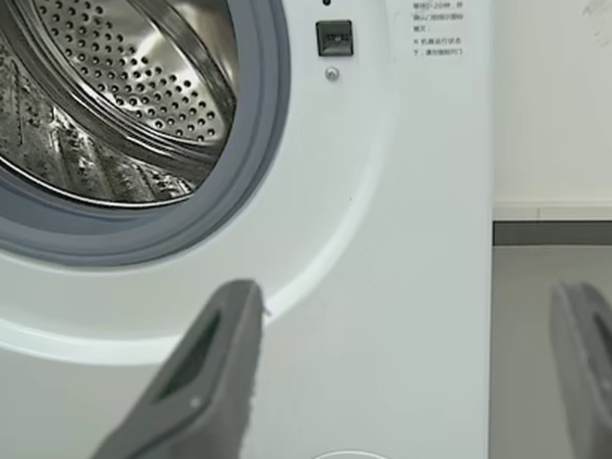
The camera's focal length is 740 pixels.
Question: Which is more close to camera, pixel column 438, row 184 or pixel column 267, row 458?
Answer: Pixel column 438, row 184.

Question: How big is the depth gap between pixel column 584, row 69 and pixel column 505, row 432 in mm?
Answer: 193 mm.

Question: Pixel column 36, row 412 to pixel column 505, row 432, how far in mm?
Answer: 476 mm.

